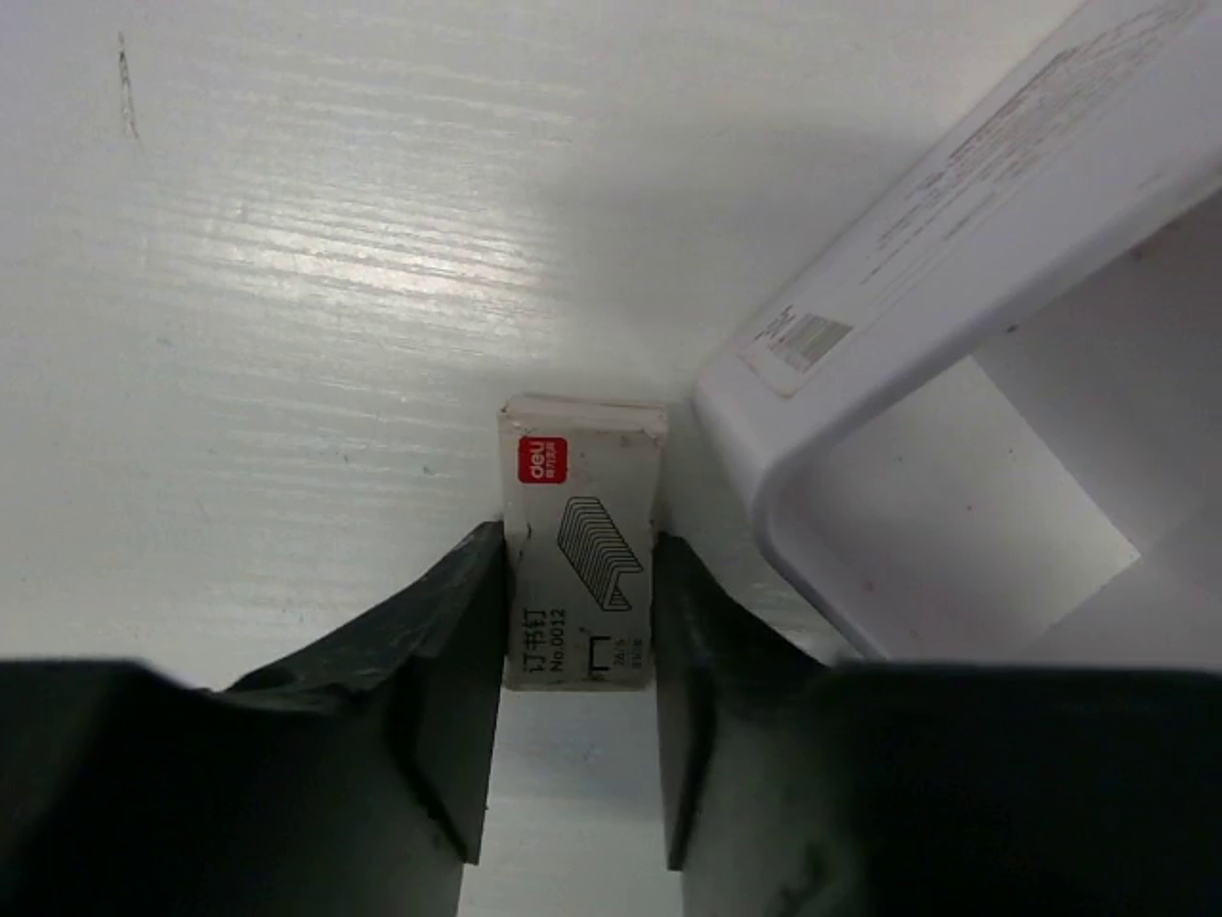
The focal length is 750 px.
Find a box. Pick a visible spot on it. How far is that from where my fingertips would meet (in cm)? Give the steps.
Where the fingertips would meet: pixel (580, 549), depth: about 14.9 cm
Box: pixel (579, 459), depth: about 12.8 cm
Forward = object depth - fingertip depth = 12.8 - 14.9 = -2.1 cm
Right of the fingertips: about 0.1 cm
Down from the fingertips: about -1.8 cm
Straight-line distance = sqrt(forward^2 + right^2 + down^2) = sqrt((-2.1)^2 + 0.1^2 + (-1.8)^2) = 2.8 cm
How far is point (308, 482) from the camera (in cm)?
14.8
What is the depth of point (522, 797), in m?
0.166
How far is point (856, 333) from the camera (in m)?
0.086
